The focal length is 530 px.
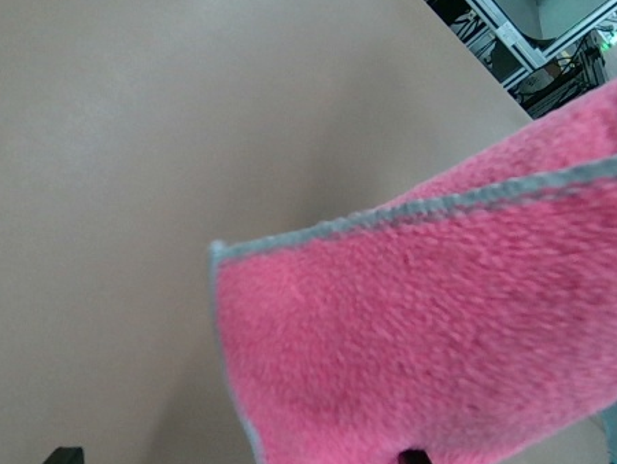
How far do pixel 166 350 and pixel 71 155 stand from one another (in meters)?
0.18

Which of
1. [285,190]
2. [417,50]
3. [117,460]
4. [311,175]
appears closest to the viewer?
[117,460]

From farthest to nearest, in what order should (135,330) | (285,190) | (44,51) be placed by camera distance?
(285,190), (44,51), (135,330)

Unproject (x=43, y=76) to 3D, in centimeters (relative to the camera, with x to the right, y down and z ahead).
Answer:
(-23.7, -13.9, 46.5)

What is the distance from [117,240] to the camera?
17.01 inches

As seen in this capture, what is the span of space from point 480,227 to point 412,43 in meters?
1.07

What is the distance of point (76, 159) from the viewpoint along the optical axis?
1.459ft

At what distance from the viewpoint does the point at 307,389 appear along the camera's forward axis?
0.16 meters

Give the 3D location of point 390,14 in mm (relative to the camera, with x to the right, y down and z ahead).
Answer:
(166, -445, 1123)

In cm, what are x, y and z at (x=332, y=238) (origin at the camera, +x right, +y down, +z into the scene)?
(0.7, 0.2, 15.6)

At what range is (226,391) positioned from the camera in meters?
0.43

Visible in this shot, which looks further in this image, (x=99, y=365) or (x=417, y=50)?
(x=417, y=50)

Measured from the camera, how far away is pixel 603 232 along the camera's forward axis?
0.13 m

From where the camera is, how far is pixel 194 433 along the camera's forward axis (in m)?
0.39

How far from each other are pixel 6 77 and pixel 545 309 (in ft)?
1.52

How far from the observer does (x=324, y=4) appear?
3.058 feet

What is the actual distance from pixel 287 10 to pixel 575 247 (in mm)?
789

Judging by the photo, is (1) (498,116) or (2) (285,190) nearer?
(2) (285,190)

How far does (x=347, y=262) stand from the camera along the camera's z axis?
154 mm

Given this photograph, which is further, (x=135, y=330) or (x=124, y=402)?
(x=135, y=330)

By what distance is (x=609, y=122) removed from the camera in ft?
0.44

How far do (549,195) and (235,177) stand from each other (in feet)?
1.50

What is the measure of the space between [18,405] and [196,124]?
340mm
